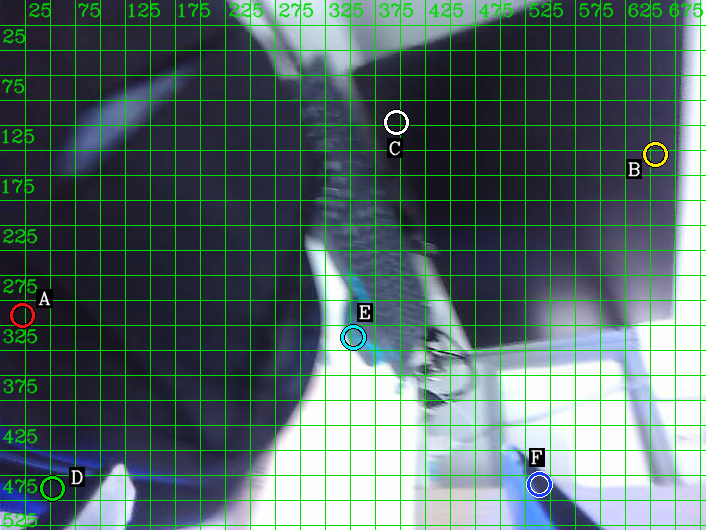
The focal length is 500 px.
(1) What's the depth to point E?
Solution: 23 inches
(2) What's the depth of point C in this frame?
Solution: 22 inches
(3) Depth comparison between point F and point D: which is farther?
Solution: point D
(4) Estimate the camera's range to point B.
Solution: 22 inches
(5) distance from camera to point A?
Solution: 6 inches
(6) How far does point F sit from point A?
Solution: 6 inches
